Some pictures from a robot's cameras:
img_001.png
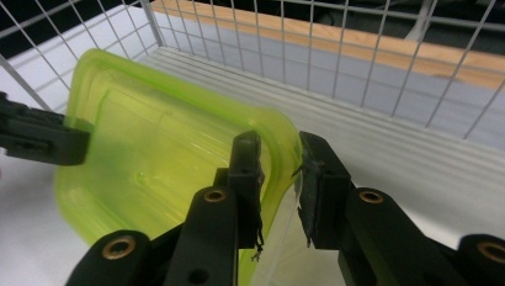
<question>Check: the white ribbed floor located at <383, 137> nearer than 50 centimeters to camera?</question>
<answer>Yes.</answer>
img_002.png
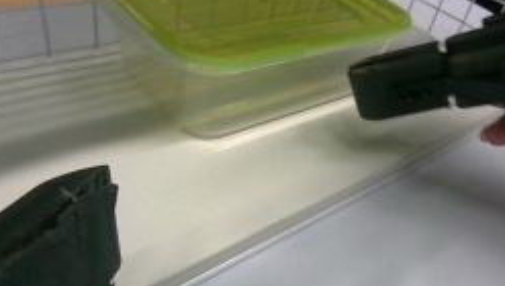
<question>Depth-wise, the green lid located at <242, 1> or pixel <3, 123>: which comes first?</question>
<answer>Pixel <3, 123> is nearer the lens.</answer>
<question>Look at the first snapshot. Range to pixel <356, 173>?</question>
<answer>The camera is 18.7 centimeters from pixel <356, 173>.</answer>
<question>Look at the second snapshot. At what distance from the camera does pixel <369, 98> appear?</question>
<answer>Approximately 19.2 centimeters.</answer>
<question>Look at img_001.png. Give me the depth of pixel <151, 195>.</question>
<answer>Roughly 18.0 centimeters from the viewpoint.</answer>
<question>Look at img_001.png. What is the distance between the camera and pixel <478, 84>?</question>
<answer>Approximately 24.8 centimeters.</answer>
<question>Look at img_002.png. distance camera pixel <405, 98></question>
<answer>Around 18.7 centimeters.</answer>
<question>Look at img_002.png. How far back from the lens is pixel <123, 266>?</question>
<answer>It's about 15.8 centimeters away.</answer>
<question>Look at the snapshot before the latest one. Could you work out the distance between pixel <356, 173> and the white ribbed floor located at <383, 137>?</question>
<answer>About 4.2 centimeters.</answer>
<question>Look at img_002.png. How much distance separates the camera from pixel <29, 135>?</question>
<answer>Roughly 20.1 centimeters from the viewpoint.</answer>
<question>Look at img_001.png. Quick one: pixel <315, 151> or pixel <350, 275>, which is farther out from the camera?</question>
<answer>I'd go with pixel <315, 151>.</answer>
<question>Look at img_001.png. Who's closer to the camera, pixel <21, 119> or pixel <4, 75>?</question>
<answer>Pixel <21, 119>.</answer>
